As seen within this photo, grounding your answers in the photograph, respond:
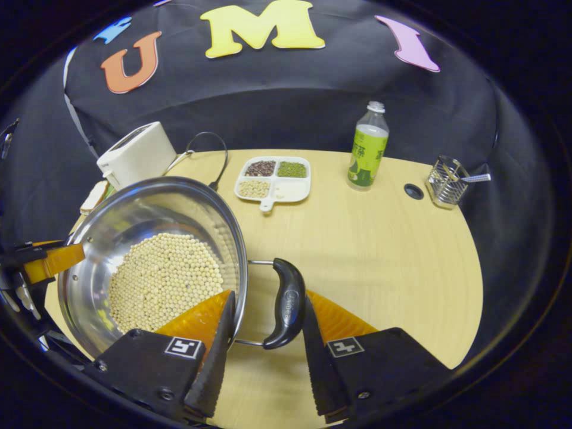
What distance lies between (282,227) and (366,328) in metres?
0.276

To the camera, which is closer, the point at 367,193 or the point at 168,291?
the point at 168,291

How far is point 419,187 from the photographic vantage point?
407 mm

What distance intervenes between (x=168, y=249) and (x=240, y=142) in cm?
51.4

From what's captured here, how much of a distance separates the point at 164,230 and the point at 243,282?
172 millimetres

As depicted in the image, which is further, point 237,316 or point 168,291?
point 168,291

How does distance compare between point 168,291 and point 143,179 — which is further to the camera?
point 143,179

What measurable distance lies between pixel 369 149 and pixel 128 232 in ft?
1.410

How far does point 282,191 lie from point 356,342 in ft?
1.137

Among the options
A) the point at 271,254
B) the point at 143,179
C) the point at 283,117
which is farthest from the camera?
the point at 283,117

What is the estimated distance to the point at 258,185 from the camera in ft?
1.319

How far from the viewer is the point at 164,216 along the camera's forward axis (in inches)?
8.59

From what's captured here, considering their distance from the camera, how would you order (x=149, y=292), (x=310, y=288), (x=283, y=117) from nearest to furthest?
1. (x=149, y=292)
2. (x=310, y=288)
3. (x=283, y=117)

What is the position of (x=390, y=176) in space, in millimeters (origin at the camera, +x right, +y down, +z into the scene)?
(274, -111, 436)

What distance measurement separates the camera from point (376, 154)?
1.042 feet

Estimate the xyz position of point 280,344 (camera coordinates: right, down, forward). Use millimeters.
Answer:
(0, 98, 99)

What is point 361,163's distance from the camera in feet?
1.141

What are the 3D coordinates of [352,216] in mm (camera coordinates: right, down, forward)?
(130, 4, 357)

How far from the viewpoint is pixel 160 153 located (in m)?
0.442

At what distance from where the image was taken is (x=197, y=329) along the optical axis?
0.078 m

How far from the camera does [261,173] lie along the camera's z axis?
430 mm

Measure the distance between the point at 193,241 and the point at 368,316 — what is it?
0.911ft

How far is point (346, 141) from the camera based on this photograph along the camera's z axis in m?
0.579
